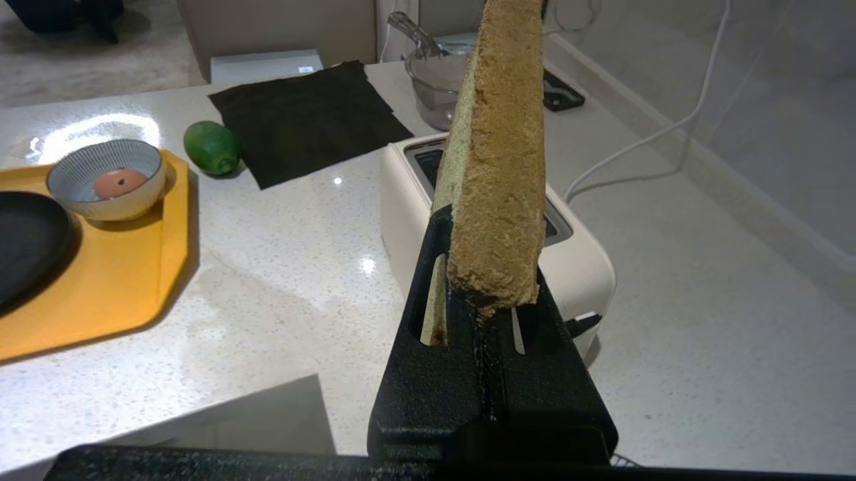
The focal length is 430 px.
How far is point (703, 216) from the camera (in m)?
0.590
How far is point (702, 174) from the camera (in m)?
0.625
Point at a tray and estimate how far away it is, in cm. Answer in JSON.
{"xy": [102, 299], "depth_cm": 44.8}
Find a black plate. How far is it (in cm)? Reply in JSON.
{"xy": [37, 228], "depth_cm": 49.0}
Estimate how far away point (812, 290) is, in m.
0.511
